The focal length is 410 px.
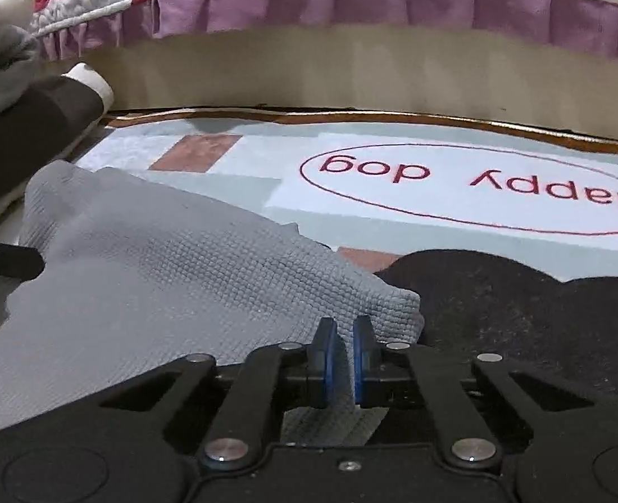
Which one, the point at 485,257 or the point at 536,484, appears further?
the point at 485,257

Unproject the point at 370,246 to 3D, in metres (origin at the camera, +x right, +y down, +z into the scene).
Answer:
(0.033, -0.003, 0.224)

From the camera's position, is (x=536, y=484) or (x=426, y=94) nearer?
(x=536, y=484)

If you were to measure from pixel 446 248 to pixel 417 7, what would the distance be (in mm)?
208

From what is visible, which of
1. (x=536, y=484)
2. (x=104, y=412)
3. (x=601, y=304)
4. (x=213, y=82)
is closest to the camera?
(x=536, y=484)

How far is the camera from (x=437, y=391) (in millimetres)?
77

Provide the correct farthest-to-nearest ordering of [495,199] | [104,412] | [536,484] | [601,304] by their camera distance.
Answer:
[495,199] → [601,304] → [104,412] → [536,484]

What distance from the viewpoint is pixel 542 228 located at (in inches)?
8.51

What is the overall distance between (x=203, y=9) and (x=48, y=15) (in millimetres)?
274

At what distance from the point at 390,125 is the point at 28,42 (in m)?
0.348

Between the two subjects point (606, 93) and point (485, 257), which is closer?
point (485, 257)

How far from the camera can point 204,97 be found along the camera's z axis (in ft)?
1.406

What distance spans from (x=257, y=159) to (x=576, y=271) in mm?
229

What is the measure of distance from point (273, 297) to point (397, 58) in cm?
27.3

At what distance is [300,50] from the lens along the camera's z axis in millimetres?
359

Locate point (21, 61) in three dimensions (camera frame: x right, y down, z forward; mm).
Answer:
(-274, -171, 299)

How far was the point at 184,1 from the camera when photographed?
315 mm

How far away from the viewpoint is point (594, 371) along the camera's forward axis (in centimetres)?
14.6

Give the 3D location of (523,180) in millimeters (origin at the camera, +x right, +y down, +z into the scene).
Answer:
(141, -47, 252)

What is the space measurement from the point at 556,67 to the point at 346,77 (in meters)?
0.186

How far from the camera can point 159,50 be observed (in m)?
0.405

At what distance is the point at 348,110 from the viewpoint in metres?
0.377

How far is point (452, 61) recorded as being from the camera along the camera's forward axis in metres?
0.313
